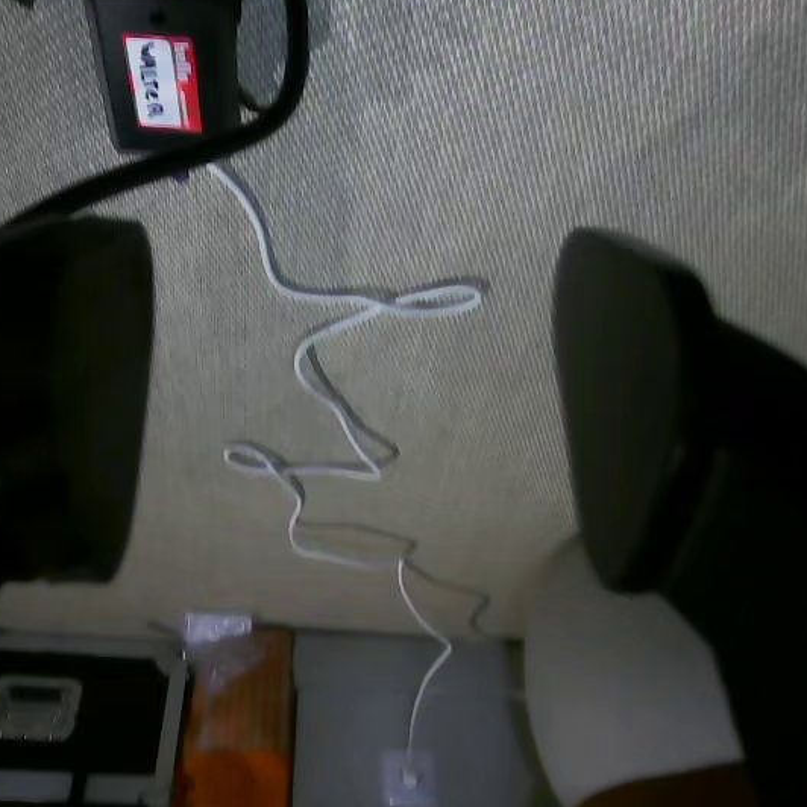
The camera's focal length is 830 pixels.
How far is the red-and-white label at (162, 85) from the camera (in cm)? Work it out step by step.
Physical size ≈ 6.7 cm
Endpoints: (157, 34), (168, 129)
Apparent size = √((168 - 157)² + (129 - 34)²) = 96 px
Distance = focal length · physical size / apparent size = 830 · 6.7 / 96 = 57.9 cm
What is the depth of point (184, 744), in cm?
132.2
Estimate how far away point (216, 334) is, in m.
0.897
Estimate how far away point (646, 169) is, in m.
0.736
